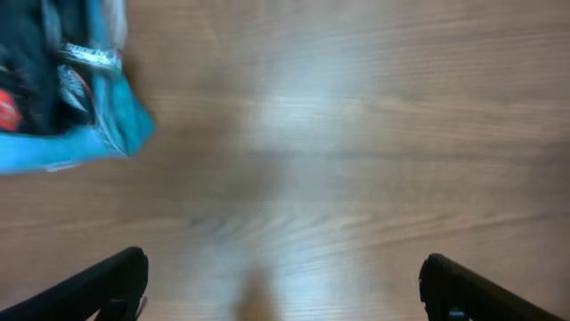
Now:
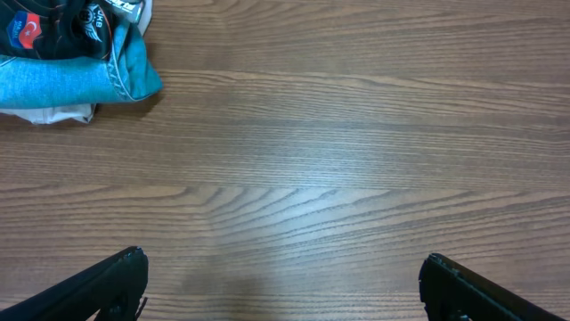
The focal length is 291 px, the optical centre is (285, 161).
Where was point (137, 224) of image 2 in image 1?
[153, 252]
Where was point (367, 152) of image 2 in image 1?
[360, 182]
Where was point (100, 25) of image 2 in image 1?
[80, 93]
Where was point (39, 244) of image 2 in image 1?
[72, 270]
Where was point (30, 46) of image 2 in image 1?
[12, 128]
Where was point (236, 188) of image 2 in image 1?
[238, 219]
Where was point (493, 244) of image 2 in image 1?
[453, 258]
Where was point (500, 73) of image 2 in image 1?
[508, 94]
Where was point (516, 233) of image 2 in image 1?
[474, 248]
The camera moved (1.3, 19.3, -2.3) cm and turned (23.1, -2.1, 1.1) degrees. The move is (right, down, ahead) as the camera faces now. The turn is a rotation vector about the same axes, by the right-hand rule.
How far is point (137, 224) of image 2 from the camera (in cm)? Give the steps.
Match in image 1: (153, 252)
Lens distortion: small
Without the rotation = (153, 252) rotated by (-23.1, 2.1, -1.1) degrees = (138, 409)
Parallax in y = 409 - 224 = 185 px
Pixels from centre = 409 - 161 = 248 px
Depth = (focal length * move down - pixels from centre * move ahead) / parallax = (291 * 19.3 - 248 * (-2.3)) / 185 = (5616.3 - (-570.4)) / 185 = 6186.7 / 185 = 33.4 cm
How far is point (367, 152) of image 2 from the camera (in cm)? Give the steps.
Match in image 1: (360, 182)
Lens distortion: small
Without the rotation = (360, 182) rotated by (-23.1, 2.1, -1.1) degrees = (383, 310)
Parallax in y = 310 - 152 = 158 px
Pixels from centre = 310 - 161 = 149 px
Depth = (focal length * move down - pixels from centre * move ahead) / parallax = (291 * 19.3 - 149 * (-2.3)) / 158 = (5616.3 - (-342.7)) / 158 = 5959 / 158 = 37.7 cm
